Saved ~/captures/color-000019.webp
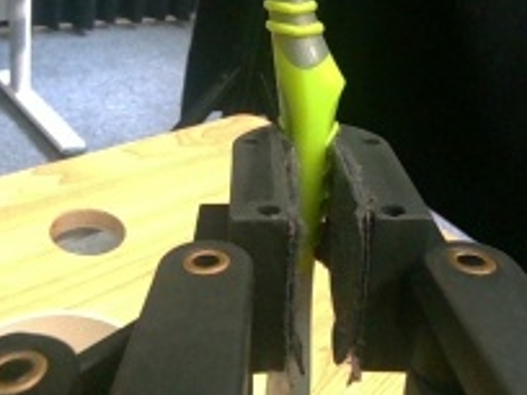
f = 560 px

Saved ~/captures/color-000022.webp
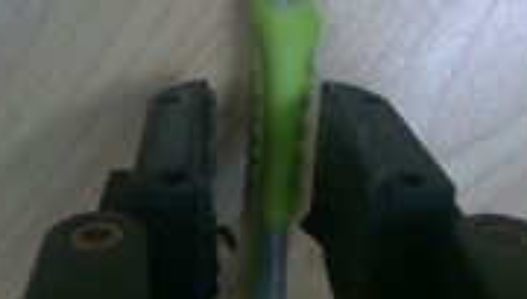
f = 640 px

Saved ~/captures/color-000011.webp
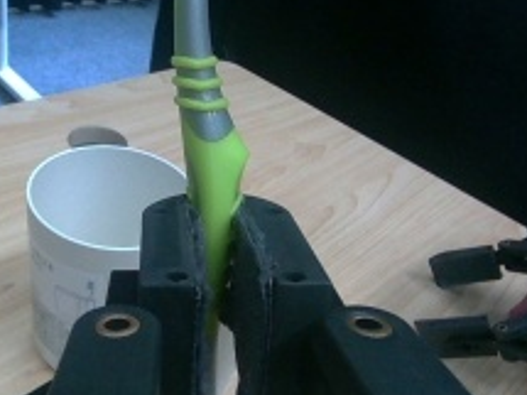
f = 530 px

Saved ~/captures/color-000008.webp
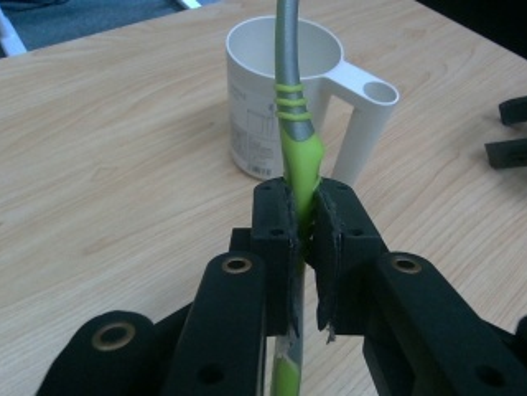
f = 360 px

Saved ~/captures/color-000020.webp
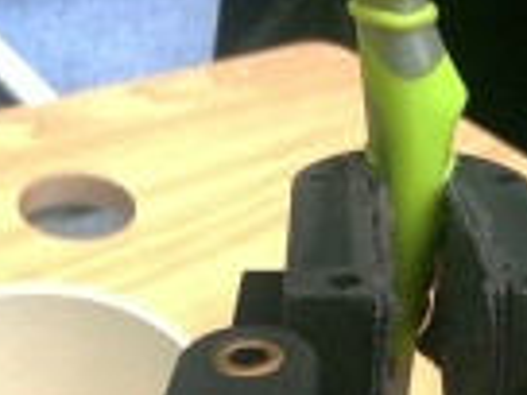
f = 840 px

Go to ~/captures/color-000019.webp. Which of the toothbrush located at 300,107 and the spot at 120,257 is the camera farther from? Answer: The spot at 120,257.
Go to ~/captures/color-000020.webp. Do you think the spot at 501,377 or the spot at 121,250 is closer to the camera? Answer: The spot at 501,377.
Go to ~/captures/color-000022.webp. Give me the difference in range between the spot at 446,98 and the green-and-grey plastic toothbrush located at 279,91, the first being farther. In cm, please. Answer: 2.5 cm.
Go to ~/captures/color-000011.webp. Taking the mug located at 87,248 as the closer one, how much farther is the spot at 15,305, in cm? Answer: 8.1 cm.
